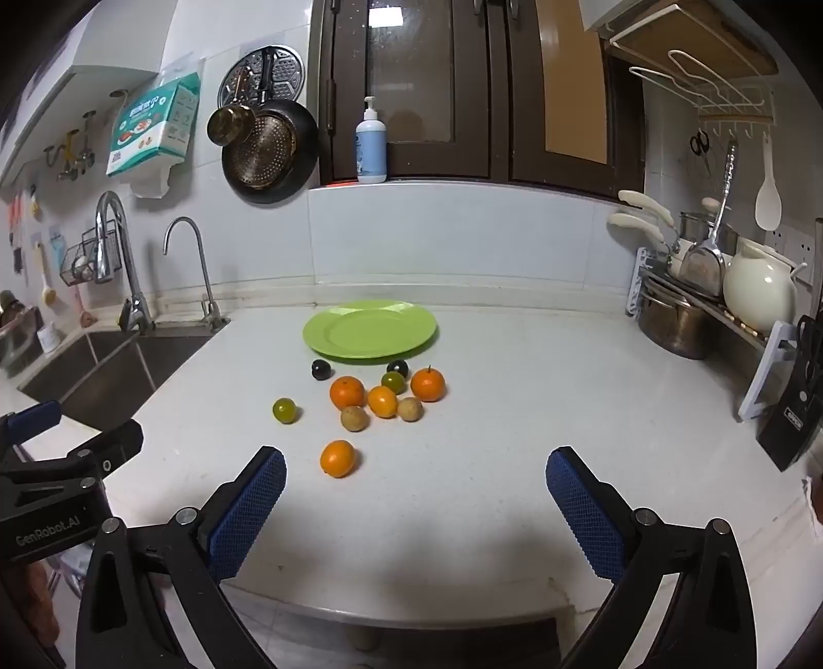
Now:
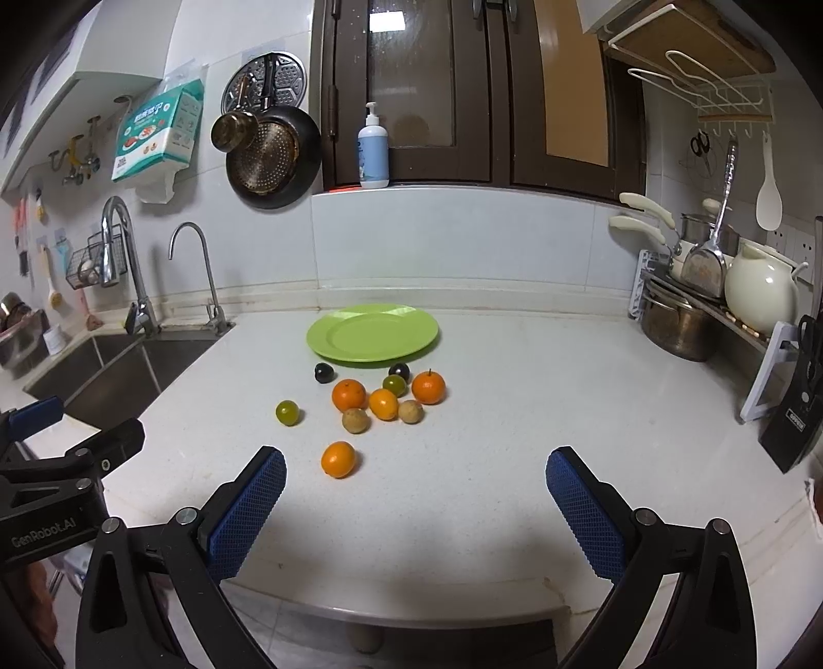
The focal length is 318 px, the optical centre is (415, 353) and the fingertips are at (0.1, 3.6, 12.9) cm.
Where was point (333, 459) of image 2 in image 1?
[332, 458]
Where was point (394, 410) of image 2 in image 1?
[394, 408]
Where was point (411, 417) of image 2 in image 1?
[411, 414]
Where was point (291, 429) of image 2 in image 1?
[288, 427]
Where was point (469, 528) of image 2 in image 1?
[472, 529]
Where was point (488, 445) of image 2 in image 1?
[489, 444]
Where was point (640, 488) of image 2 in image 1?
[639, 488]
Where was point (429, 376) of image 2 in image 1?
[429, 373]
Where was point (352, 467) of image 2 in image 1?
[351, 466]
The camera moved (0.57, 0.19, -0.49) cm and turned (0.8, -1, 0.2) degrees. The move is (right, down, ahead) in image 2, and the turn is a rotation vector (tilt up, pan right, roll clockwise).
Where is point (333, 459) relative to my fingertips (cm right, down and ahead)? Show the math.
Same point in image 1: (332, 458)
Lens distortion: small
With the camera's turn undone = (332, 458) rotated by (-0.8, 1, -0.2) degrees = (338, 463)
Shift in x = 338 - 333 = 5 px, too small to triangulate
Estimated depth: about 26.2 cm
Right of the camera: about -7.3 cm
Down from the camera: about 9.3 cm
From the fingertips = (right, down, depth) - fingertips = (-7.3, 9.3, 26.2) - (0.1, 3.6, 12.9) = (-7.4, 5.7, 13.3) cm
Would the fingertips close on that exact spot? no
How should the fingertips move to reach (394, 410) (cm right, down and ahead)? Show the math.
Same point in image 1: (394, 408)
Lens distortion: small
With the camera's turn undone = (394, 408) rotated by (-0.8, 1, -0.2) degrees = (400, 413)
Shift in x = 400 - 394 = 6 px, too small to triangulate
Estimated depth: about 33.4 cm
Right of the camera = (x - centre x) * depth / focal length = (394 - 415) * 33.4 / 318 = -2.2 cm
Down from the camera = (y - centre y) * depth / focal length = (410 - 353) * 33.4 / 318 = 6.0 cm
From the fingertips = (right, down, depth) - fingertips = (-2.2, 6.0, 33.4) - (0.1, 3.6, 12.9) = (-2.3, 2.4, 20.5) cm
Would the fingertips close on that exact spot? no
